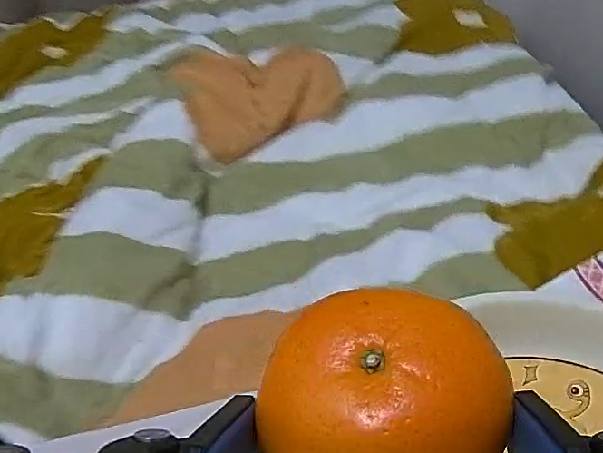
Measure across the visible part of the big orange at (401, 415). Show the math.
Actual size ≈ 5.2 cm
Endpoints: (266, 370), (502, 449)
Apparent size = √((502 − 266)² + (449 − 370)²) = 249 px
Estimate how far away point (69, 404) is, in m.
0.50
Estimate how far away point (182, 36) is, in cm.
94.8
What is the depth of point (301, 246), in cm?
66.6
